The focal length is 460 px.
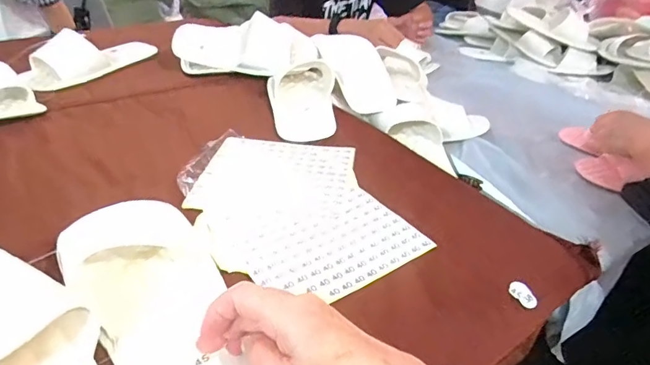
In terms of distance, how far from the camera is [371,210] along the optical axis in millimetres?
490

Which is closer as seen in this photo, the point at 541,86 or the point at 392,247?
the point at 392,247

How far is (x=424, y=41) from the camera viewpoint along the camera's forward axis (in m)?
1.363

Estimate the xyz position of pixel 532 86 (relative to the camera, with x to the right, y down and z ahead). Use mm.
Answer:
(492, -227, 1096)

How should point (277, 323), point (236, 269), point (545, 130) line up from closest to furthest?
point (277, 323)
point (236, 269)
point (545, 130)

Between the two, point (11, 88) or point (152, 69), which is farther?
point (152, 69)

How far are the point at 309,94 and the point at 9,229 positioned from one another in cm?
44.0

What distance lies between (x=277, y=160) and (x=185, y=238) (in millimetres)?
178

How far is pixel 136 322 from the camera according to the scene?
0.354m

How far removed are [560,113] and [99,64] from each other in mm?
916

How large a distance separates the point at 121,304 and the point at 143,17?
206.3 cm

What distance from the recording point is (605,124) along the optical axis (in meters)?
0.751

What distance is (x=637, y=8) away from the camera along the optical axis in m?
1.796

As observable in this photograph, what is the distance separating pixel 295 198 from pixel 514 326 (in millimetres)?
248

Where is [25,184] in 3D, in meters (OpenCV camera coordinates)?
(-0.332, 0.002, 0.510)

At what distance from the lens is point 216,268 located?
1.328 ft

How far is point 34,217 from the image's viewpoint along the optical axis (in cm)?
46.2

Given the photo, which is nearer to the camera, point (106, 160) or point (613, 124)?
point (106, 160)

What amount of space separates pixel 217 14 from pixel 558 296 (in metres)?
1.979

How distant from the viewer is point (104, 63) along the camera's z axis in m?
0.756

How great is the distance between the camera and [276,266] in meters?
0.416

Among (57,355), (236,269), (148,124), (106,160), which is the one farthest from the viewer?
(148,124)

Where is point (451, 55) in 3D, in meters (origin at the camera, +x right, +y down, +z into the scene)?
(0.357, -0.358, 1.299)
